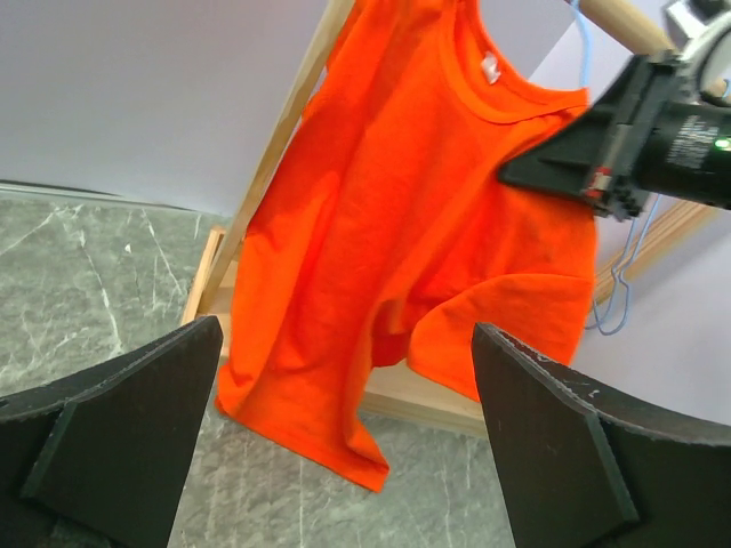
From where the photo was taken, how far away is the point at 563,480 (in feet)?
0.27

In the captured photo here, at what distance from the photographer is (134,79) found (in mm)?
605

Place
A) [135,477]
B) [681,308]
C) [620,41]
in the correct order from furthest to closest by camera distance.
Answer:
[681,308]
[620,41]
[135,477]

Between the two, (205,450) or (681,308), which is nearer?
(205,450)

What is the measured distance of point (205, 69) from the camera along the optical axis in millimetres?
629

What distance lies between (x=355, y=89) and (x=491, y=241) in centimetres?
21.7

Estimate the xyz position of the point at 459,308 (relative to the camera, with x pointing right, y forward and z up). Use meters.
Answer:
(0.078, 0.364, -0.026)

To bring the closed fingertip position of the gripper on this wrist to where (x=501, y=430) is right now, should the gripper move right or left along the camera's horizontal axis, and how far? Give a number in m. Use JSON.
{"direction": "right", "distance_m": 0.042}

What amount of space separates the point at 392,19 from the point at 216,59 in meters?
0.32

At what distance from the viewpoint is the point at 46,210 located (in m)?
0.63

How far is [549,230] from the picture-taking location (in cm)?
32.6

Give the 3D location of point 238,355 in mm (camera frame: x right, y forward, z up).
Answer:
(-142, 504, -89)

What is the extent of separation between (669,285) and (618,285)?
93 millimetres

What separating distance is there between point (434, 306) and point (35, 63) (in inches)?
22.45

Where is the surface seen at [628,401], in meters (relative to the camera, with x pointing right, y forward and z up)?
(0.050, 0.084, -0.023)

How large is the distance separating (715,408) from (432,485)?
1.360 feet

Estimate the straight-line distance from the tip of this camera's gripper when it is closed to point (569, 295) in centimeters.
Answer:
22.8

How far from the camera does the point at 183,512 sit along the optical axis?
0.47 metres

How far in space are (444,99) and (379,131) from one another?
70 mm

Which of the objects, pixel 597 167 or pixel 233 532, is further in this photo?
pixel 233 532

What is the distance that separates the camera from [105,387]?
0.284 feet

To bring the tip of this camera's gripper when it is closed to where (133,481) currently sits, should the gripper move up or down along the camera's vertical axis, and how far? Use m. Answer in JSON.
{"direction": "down", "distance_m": 0.026}

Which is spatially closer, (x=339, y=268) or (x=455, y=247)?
(x=455, y=247)

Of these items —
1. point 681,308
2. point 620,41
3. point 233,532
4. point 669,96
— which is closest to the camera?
point 669,96

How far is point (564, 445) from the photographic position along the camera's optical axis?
81 mm

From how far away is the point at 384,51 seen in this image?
1.404ft

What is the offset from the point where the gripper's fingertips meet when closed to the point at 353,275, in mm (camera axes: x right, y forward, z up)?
(-5, 320, 19)
